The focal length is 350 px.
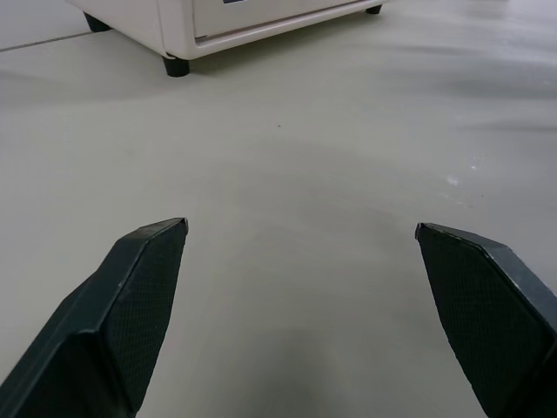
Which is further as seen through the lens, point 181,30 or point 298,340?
point 181,30

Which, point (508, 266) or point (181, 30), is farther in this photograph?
point (181, 30)

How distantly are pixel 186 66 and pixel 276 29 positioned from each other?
0.274 feet

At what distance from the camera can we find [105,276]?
64 mm

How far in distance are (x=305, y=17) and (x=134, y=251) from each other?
0.309 m

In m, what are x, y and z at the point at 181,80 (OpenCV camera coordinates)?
(-0.076, -0.101, 0.267)

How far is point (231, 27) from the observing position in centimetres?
25.8

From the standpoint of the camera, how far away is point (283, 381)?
0.104m

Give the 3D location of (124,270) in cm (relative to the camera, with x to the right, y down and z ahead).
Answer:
(-2.9, 1.1, 6.5)

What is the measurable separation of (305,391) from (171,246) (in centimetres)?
6.0

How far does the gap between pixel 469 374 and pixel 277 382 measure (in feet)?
0.178

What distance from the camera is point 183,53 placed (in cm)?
24.5

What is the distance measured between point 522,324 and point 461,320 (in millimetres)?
17

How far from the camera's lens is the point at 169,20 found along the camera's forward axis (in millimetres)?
234

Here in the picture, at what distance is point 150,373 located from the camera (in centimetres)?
7.2

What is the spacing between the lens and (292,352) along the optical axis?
11.1cm

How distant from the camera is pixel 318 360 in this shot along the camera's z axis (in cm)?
10.9

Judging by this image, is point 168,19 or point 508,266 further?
point 168,19

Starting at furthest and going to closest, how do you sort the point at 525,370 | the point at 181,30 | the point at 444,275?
the point at 181,30, the point at 444,275, the point at 525,370

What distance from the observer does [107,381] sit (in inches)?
2.37

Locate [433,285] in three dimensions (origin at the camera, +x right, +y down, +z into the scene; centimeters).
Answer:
(4.1, 2.0, 9.0)

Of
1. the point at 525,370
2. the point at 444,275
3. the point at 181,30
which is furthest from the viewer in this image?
the point at 181,30
